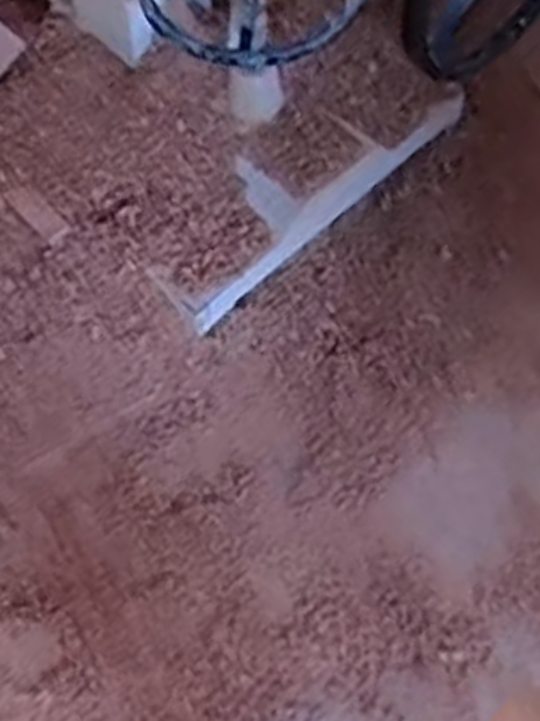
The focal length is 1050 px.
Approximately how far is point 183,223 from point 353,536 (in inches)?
21.07

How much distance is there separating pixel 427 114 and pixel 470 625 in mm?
784

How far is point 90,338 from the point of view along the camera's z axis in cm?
160.9

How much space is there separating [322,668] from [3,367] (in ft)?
2.126

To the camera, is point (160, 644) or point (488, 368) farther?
point (488, 368)

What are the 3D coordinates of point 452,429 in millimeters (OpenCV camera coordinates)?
(271, 101, 1578)

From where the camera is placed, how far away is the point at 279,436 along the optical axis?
1593 millimetres

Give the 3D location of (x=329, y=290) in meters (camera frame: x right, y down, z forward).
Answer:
(0.093, -0.111, 1.657)

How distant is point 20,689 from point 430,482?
0.647m

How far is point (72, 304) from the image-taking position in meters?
1.607

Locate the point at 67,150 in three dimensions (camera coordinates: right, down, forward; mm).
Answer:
(-319, -331, 1632)

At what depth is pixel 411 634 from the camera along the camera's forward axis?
1.445 meters

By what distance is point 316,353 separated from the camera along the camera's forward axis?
162.8 centimetres

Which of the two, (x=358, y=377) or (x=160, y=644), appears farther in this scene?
(x=358, y=377)

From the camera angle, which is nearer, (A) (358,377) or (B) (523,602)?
(B) (523,602)

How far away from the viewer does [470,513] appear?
1.531m

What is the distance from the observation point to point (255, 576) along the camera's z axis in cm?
150.0

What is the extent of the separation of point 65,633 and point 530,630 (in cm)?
64.1

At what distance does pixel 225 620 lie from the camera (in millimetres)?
1470

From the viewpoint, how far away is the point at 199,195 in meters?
1.616

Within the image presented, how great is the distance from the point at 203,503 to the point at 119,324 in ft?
0.994
